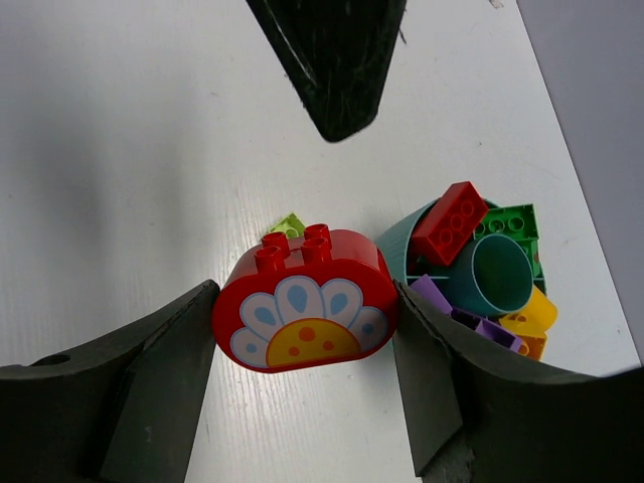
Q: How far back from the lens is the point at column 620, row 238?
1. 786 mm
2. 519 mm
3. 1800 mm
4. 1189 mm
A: 2
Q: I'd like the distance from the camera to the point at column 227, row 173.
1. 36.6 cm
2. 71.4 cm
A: 1
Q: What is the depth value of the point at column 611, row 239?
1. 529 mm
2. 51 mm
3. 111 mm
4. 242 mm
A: 1
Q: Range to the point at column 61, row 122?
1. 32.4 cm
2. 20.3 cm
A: 1
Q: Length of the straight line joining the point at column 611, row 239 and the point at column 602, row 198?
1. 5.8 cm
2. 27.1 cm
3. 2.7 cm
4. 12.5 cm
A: 1
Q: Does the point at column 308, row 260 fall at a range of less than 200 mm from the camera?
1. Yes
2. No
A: 1
